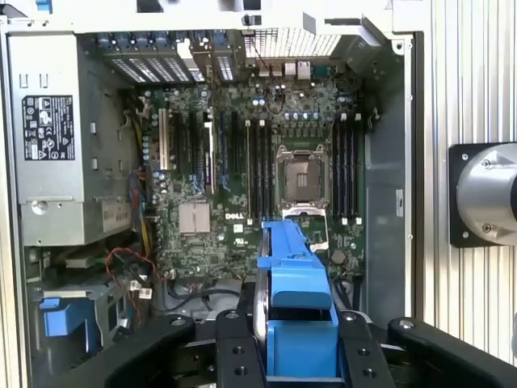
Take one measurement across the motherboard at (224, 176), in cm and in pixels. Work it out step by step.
Real size: about 31.1 cm
Edges: (150, 181), (363, 169)
Size in pixels = sqrt((363 - 150)^2 + (181 - 169)^2) = 213 px
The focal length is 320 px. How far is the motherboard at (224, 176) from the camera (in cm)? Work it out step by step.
Depth = focal length * real size / size in pixels = 320 * 31.1 / 213 = 46.7 cm
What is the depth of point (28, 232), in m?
0.322
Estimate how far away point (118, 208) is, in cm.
40.2
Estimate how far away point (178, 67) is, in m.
0.398
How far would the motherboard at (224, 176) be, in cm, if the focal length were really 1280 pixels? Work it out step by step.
Depth = focal length * real size / size in pixels = 1280 * 31.1 / 213 = 186.9 cm
